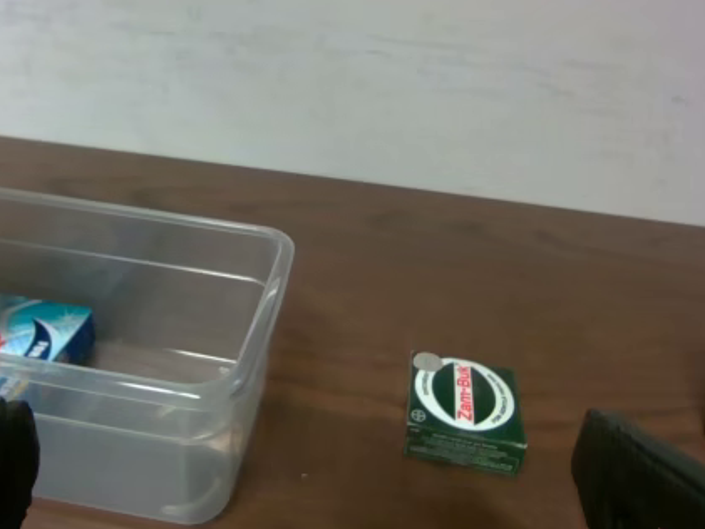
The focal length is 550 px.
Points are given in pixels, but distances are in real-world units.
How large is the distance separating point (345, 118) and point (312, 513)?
0.413m

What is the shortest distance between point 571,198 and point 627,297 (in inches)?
6.43

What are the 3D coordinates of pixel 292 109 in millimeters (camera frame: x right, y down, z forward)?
(-65, -166, 574)

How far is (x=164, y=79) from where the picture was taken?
1.848 feet

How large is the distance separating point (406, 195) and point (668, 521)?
53.8cm

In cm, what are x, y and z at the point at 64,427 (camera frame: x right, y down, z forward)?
(-11.7, 6.7, 21.3)

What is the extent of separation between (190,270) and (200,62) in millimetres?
328

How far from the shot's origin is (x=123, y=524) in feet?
0.812

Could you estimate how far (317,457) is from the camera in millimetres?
297

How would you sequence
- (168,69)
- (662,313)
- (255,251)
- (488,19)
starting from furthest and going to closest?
(168,69), (488,19), (662,313), (255,251)

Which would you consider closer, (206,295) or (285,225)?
(206,295)

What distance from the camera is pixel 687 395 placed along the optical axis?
38.3 cm

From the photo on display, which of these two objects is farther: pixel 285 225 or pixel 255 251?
pixel 285 225

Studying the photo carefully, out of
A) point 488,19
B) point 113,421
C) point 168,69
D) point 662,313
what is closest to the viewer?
point 113,421

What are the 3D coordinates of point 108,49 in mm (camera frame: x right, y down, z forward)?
(-260, -229, 550)

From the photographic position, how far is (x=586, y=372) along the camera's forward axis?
1.275 ft

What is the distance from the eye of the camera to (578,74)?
0.540m

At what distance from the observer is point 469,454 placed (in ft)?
0.985

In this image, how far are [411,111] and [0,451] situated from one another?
1.758 ft

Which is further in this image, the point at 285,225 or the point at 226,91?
the point at 226,91

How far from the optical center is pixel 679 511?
0.246ft

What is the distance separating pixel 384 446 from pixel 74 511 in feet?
0.533

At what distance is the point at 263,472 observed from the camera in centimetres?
28.4
